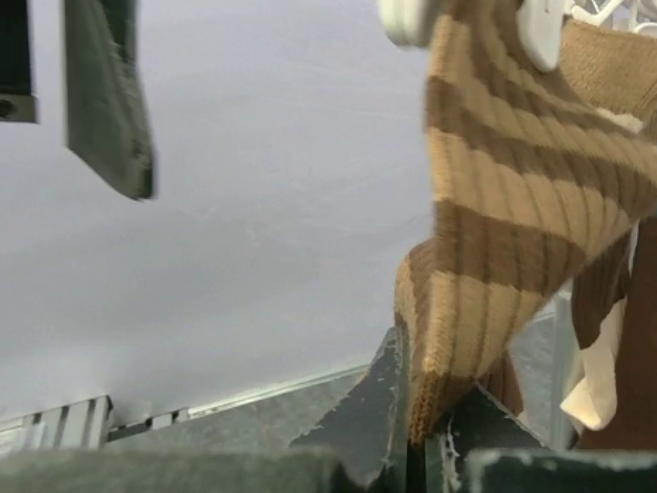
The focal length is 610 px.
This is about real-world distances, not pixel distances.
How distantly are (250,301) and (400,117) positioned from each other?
0.287 m

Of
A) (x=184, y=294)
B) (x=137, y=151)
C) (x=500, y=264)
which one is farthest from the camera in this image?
(x=184, y=294)

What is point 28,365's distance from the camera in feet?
2.442

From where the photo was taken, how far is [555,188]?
11.1cm

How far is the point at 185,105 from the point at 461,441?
630 mm

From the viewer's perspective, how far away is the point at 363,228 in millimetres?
763

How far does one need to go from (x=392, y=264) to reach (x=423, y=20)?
0.689 meters

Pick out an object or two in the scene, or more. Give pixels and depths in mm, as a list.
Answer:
- striped sock (537, 168): 111 mm

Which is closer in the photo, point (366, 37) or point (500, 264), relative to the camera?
point (500, 264)

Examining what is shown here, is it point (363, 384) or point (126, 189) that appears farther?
point (126, 189)

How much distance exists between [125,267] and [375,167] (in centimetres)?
30.3

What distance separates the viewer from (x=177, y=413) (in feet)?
2.552

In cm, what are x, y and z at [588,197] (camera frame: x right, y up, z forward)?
(5.2, 1.0, 11.6)

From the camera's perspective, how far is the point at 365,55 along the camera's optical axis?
2.225ft

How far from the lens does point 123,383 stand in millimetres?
780

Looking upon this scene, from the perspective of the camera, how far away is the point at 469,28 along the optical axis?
106mm

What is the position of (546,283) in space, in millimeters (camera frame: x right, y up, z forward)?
(38, -6, 104)

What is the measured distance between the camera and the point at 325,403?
0.697 meters
